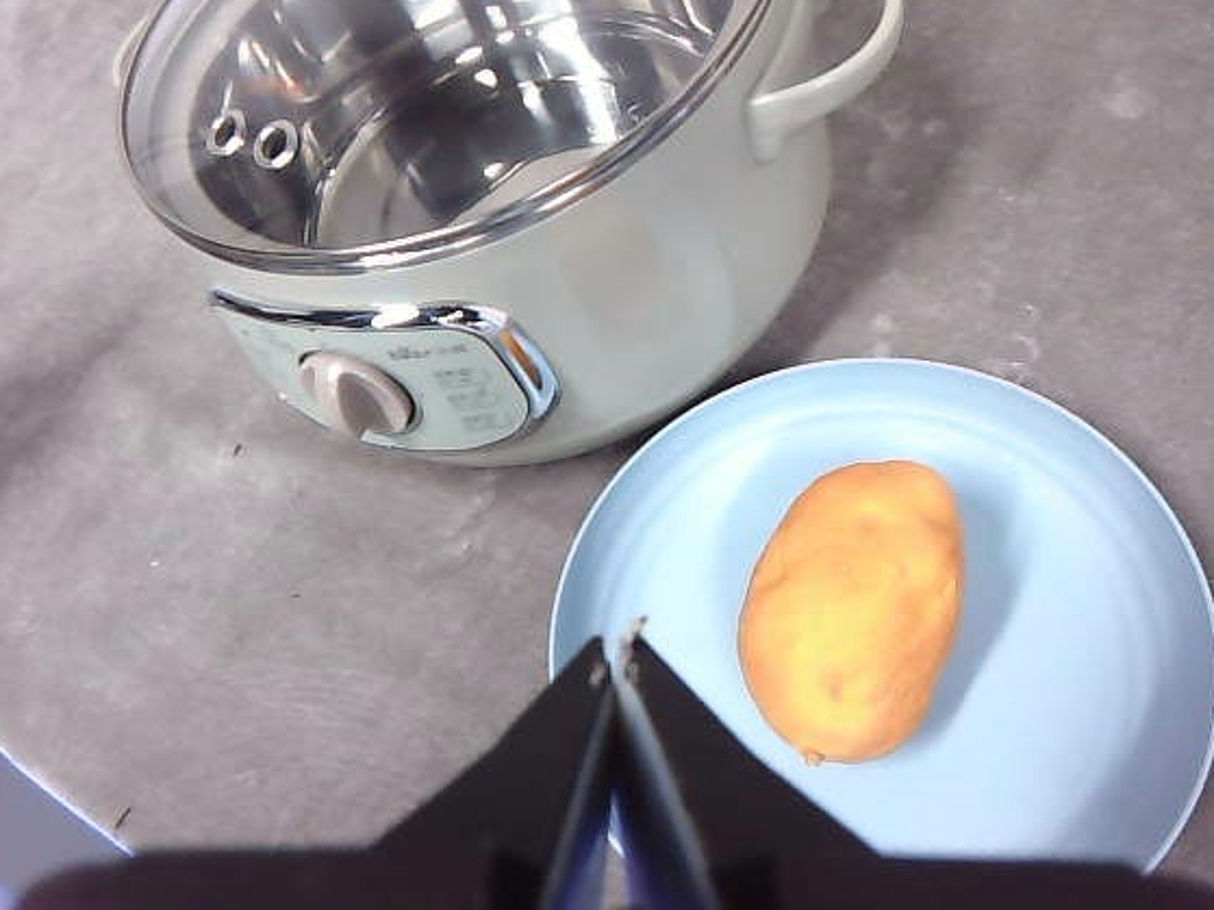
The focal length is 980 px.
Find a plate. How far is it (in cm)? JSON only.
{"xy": [1065, 741], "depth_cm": 29.6}
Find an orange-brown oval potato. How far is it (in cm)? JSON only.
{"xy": [852, 604], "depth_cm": 27.5}
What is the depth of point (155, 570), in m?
0.426
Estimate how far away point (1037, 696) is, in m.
0.304
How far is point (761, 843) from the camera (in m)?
0.080
